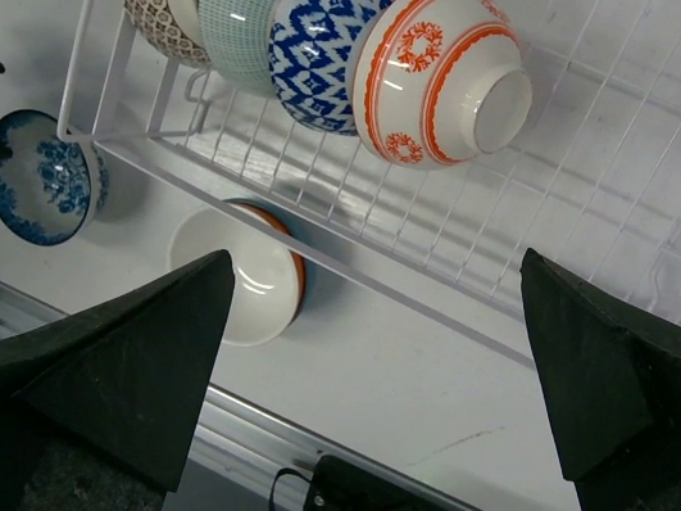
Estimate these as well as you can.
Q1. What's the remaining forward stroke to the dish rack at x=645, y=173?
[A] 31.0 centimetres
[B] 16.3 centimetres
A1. [B] 16.3 centimetres

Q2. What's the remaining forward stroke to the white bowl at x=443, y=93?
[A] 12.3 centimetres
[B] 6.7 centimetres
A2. [A] 12.3 centimetres

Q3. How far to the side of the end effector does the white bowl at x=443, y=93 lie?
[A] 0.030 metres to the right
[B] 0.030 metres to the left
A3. [A] 0.030 metres to the right

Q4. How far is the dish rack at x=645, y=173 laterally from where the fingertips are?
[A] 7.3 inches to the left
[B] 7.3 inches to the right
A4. [B] 7.3 inches to the right

